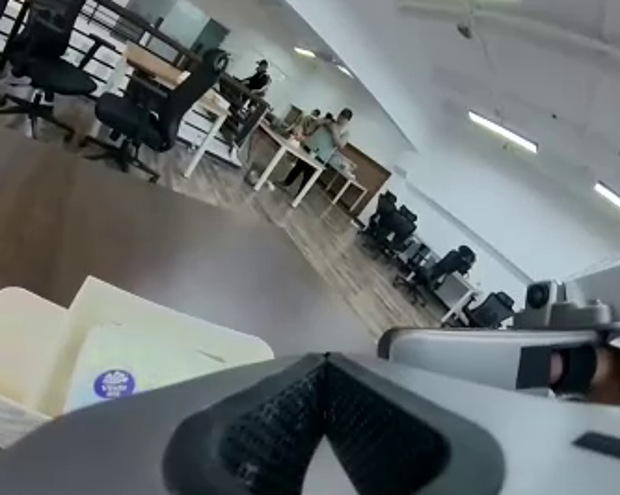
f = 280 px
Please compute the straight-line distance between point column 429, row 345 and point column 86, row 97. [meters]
approximately 3.532 m
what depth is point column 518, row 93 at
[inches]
approximately 123.4 in
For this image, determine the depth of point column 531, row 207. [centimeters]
approximately 403.6 cm
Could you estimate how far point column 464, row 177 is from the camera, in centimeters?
approximately 478.0 cm
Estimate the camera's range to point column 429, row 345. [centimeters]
approximately 11.0 cm
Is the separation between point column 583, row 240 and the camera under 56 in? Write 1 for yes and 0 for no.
0
